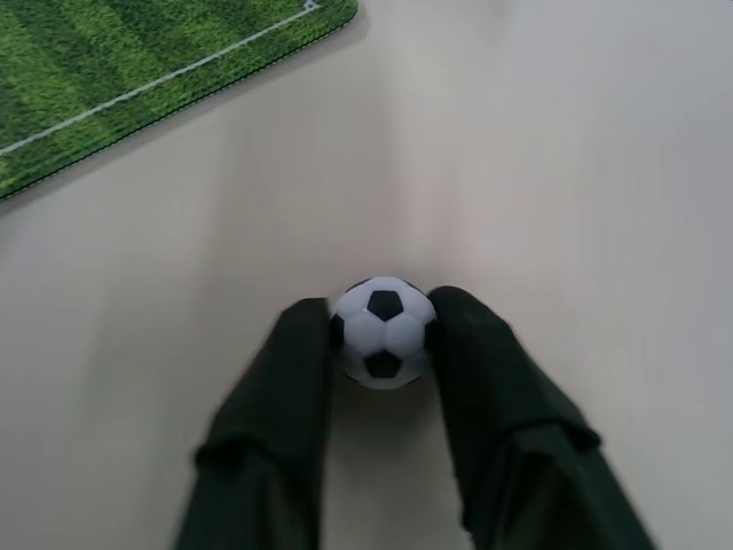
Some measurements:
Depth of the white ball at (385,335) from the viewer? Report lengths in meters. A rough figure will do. 0.08
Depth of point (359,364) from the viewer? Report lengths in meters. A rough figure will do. 0.09
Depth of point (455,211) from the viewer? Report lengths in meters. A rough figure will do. 0.12
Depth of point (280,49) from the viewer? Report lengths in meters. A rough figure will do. 0.14
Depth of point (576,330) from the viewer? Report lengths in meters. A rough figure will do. 0.11
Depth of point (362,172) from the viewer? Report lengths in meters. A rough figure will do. 0.13
